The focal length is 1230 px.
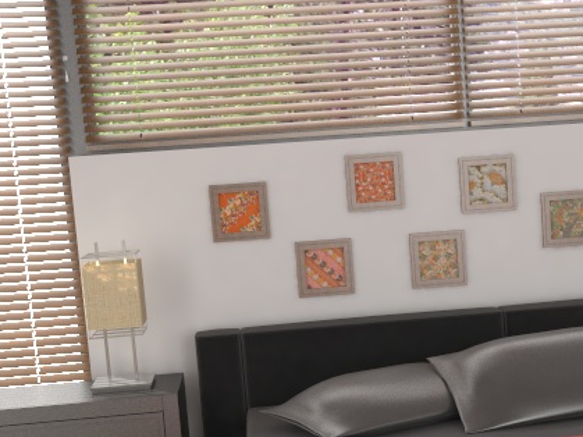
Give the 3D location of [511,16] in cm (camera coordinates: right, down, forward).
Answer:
(83, -76, 469)

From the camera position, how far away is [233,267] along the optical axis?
4418mm

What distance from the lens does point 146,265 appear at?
4409 mm

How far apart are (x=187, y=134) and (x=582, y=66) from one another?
5.04 ft

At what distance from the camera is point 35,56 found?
4622 mm

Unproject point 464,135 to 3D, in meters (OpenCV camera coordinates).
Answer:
(0.62, -0.30, 4.42)

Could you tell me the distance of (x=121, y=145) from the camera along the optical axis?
4.64m

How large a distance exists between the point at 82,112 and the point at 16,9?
0.44 m

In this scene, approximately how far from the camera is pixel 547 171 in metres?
4.44

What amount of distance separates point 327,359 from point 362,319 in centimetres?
19

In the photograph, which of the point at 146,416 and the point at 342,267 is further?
the point at 342,267

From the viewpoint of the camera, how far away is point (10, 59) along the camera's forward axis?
4.69 metres

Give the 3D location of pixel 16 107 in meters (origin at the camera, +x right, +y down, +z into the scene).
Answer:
(-0.99, -0.39, 4.63)

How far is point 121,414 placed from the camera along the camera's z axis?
157 inches

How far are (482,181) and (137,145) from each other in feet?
4.18

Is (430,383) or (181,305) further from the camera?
(181,305)

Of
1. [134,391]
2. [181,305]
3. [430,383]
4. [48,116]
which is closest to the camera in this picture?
[430,383]

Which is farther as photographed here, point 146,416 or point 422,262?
point 422,262

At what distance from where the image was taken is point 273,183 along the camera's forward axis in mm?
4408

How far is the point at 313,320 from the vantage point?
444 cm

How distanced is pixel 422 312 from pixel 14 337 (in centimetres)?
153

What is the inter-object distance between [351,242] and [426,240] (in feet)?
0.89

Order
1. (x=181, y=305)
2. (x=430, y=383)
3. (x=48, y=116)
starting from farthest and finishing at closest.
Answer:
(x=48, y=116) > (x=181, y=305) > (x=430, y=383)
